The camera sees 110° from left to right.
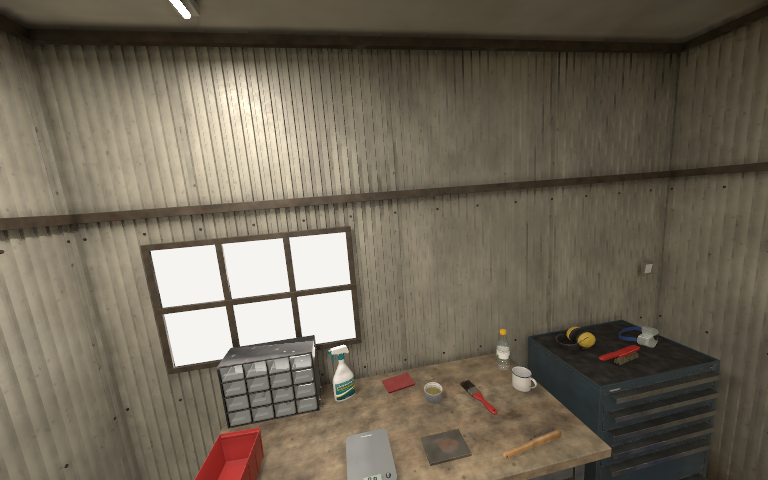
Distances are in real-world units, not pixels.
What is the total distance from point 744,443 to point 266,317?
103.82 inches

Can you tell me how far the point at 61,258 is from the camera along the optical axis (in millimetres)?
1086

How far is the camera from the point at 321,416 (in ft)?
4.04

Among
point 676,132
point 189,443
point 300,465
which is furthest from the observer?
point 676,132

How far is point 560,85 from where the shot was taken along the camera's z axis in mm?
1460

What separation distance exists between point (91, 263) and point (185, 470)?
3.726ft

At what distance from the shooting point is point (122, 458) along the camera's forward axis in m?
1.27

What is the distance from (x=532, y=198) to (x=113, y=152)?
2033 millimetres

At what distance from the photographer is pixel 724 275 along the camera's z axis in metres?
1.47

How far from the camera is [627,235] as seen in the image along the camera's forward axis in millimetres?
1678

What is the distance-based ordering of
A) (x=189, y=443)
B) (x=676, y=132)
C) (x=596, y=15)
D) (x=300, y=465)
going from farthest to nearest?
(x=676, y=132) > (x=189, y=443) > (x=596, y=15) > (x=300, y=465)

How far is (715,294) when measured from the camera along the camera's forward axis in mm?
1518

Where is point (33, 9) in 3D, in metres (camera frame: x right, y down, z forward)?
(-1.223, -0.804, 0.943)

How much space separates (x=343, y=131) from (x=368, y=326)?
100.8cm

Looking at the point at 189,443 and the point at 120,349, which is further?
the point at 189,443

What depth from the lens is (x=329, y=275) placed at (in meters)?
1.37

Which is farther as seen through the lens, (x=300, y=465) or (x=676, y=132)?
(x=676, y=132)

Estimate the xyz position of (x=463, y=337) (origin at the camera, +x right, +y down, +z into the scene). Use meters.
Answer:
(0.464, 0.568, 1.576)

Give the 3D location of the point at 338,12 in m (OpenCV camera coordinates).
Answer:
(-0.181, -0.905, 1.075)

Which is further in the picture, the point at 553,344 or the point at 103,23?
the point at 553,344

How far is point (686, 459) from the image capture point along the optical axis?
135.3 centimetres

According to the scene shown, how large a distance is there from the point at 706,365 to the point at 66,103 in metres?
3.05

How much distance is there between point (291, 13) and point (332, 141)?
492mm
